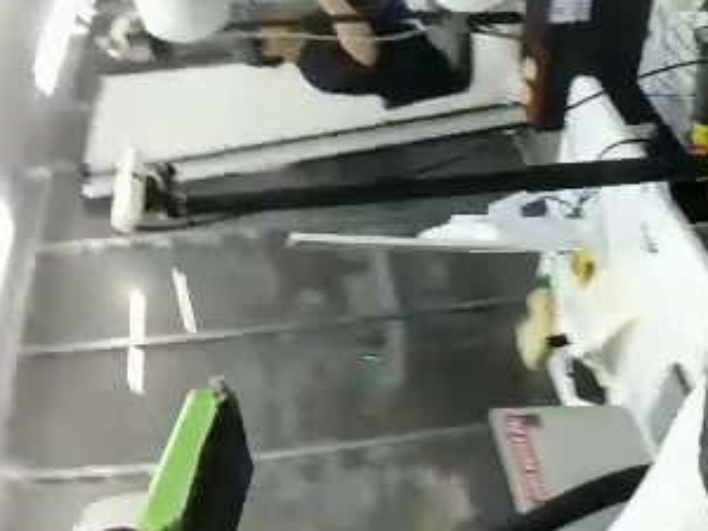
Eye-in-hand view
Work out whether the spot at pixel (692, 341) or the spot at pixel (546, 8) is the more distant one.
The spot at pixel (546, 8).

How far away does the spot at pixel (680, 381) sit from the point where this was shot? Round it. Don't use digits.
One hundred three centimetres.

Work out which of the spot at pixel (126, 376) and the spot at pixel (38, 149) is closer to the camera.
The spot at pixel (126, 376).

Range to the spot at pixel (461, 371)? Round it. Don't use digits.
Three hundred thirty-six centimetres.

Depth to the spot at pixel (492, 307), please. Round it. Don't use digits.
Three hundred fifty-six centimetres.

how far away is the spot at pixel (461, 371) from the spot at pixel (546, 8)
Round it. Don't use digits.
One hundred fifty-five centimetres.

